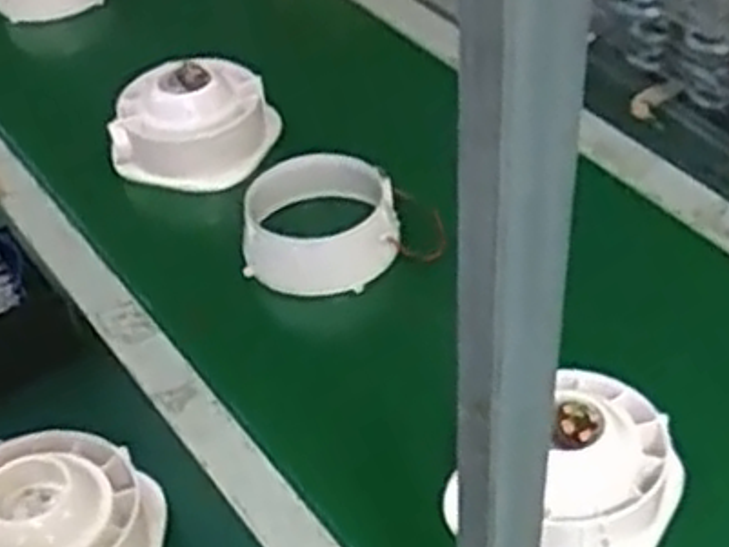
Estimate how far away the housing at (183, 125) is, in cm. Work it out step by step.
Endpoints: (107, 125), (282, 124)
Physical span ≈ 16.0 cm
Span in pixels = sqrt((282 - 107)^2 + (125 - 124)^2) = 175 px
Focal length ≈ 1160 px
Depth = focal length * physical span / span in pixels = 1160 * 16.0 / 175 = 106.1 cm
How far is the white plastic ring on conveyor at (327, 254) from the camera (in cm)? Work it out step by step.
Endpoints: (242, 230), (401, 231)
Physical span ≈ 13.0 cm
Span in pixels = sqrt((401 - 242)^2 + (231 - 230)^2) = 159 px
Depth = focal length * physical span / span in pixels = 1160 * 13.0 / 159 = 94.8 cm
